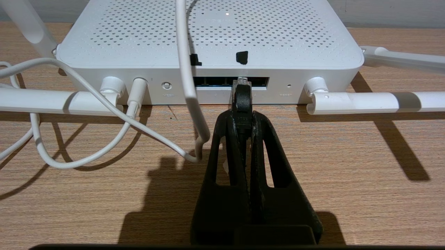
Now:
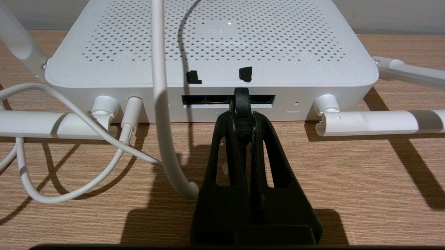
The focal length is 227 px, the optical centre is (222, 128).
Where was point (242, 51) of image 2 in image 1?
[239, 38]
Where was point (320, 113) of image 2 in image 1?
[310, 94]
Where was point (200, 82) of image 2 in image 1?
[200, 64]
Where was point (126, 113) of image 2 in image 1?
[132, 92]
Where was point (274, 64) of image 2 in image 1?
[268, 49]
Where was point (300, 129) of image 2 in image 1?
[293, 110]
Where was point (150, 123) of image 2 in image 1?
[153, 105]
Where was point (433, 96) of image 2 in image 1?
[416, 83]
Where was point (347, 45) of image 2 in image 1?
[335, 34]
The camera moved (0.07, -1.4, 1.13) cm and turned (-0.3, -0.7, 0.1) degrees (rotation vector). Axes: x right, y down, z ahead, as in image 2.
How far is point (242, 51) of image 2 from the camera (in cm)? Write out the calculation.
In image 1: (239, 38)
Lens distortion: small
Corrected for the turn = (239, 38) rotated by (0.3, 0.7, -0.1) degrees = (242, 36)
Disparity in y = 36 − 51 = -15 px
Pixels from centre = 36 − 128 = -92 px
Depth = (focal length × move down − pixels from centre × move ahead) ÷ disparity = (227 × (-1.4) − (-92) × 1.13) ÷ (-15) = (-317.8 − (-103.96)) ÷ (-15) = -213.84 ÷ (-15) = 14.3 cm
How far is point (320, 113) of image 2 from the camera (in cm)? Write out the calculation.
In image 1: (310, 94)
Lens distortion: small
Corrected for the turn = (310, 94) rotated by (0.3, 0.7, -0.1) degrees = (313, 92)
Disparity in y = 92 − 113 = -21 px
Pixels from centre = 92 − 128 = -36 px
Depth = (focal length × move down − pixels from centre × move ahead) ÷ disparity = (227 × (-1.4) − (-36) × 1.13) ÷ (-21) = (-317.8 − (-40.68)) ÷ (-21) = -277.12 ÷ (-21) = 13.2 cm
